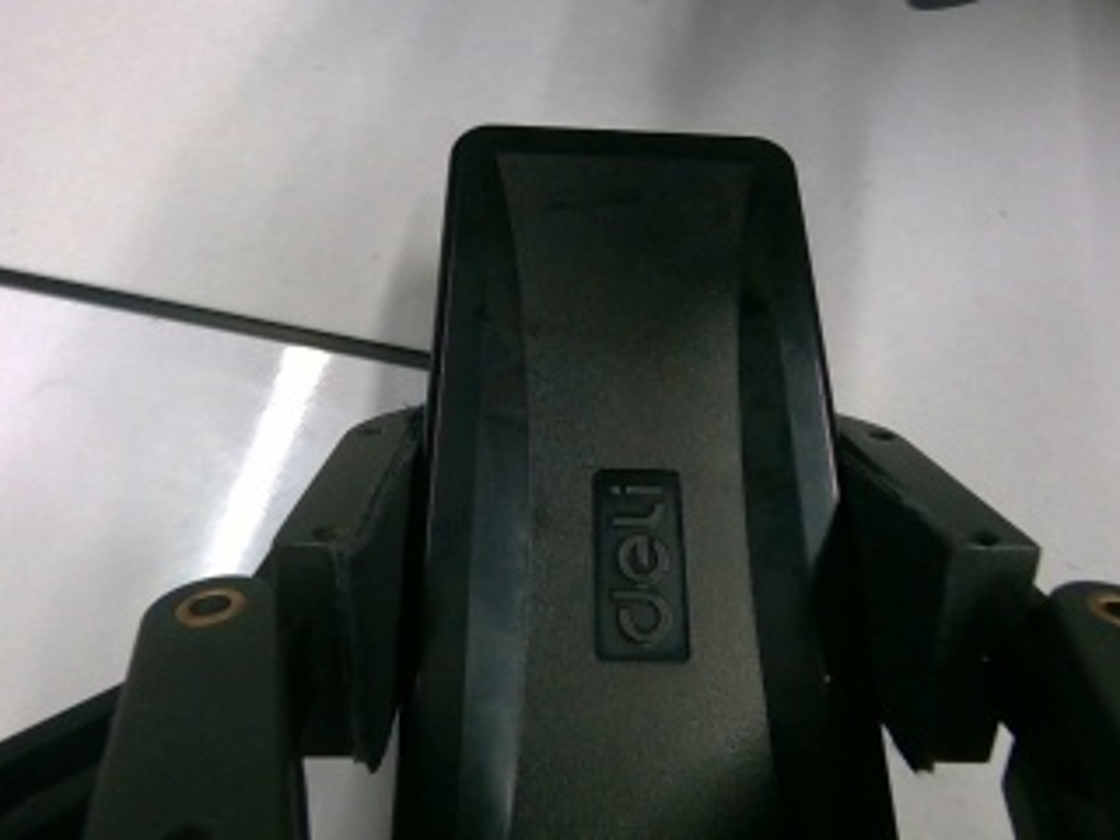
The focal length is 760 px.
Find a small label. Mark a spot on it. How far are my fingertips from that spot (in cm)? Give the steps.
Where the fingertips would meet: pixel (614, 470), depth ≈ 11.4 cm
Small label: pixel (621, 526), depth ≈ 7.9 cm
Forward = object depth − fingertip depth = 7.9 − 11.4 = -3.5 cm
Right of the fingertips ≈ -0.2 cm
Down from the fingertips ≈ 0.4 cm
Straight-line distance = √(forward² + right² + down²) = √((-3.5)² + (-0.2)² + 0.4²) = 3.5 cm
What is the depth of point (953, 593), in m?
0.063
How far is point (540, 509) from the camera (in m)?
0.079
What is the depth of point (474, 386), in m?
0.084
